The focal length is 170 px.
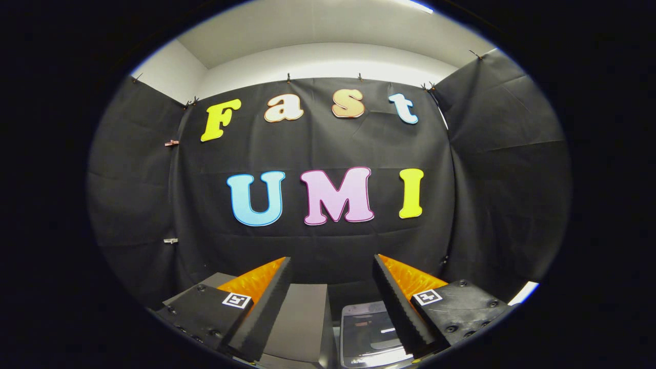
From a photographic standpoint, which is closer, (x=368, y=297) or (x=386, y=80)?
(x=368, y=297)

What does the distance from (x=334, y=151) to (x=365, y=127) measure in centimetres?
25.9

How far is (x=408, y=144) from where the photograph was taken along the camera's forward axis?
2.948 ft

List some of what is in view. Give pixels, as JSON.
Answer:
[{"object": "grey box-shaped washing machine", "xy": [302, 323]}, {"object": "washer", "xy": [367, 332]}]

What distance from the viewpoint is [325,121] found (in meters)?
0.899

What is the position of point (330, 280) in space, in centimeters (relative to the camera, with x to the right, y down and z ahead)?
(-0.8, 55.6, 79.3)

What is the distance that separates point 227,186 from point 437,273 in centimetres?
148.2

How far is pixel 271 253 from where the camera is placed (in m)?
0.811

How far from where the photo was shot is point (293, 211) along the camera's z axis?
83.8 centimetres

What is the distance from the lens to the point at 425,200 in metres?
0.867

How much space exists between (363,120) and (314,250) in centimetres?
88.7

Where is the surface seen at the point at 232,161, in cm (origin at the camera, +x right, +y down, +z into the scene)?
(-59.9, -20.8, 87.5)

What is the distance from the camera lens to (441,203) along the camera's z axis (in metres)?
0.866

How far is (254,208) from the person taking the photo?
0.840m

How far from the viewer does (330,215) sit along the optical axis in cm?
83.4

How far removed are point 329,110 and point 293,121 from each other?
228 millimetres
